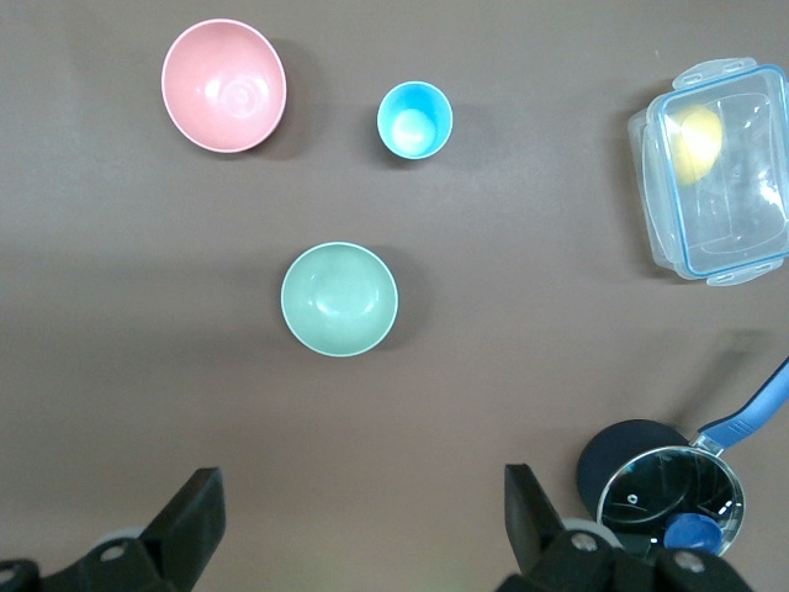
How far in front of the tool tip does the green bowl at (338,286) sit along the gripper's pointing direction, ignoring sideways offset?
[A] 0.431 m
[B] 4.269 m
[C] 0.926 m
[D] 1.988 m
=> [A]
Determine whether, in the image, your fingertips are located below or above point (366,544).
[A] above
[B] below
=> [A]
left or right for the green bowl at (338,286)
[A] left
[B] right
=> [A]
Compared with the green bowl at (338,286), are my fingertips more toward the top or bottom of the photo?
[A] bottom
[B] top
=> [A]
